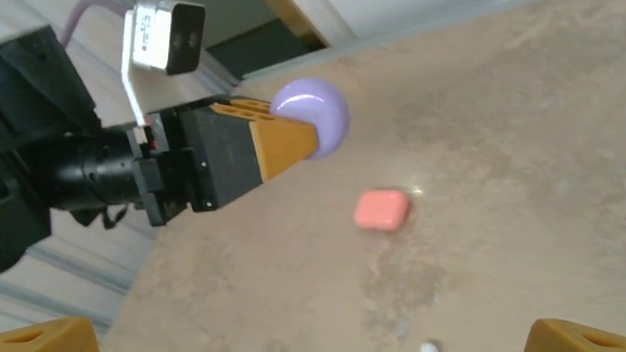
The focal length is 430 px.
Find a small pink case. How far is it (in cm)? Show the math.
Position in the image: (382, 208)
Edges: (381, 190), (381, 229)
Apparent size = 229 - 190 = 39 px
Physical size ≈ 4.3 cm
Distance = focal length * physical size / apparent size = 430 * 4.3 / 39 = 47.4 cm
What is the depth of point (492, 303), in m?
0.345
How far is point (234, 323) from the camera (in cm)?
52.7
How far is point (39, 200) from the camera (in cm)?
27.8
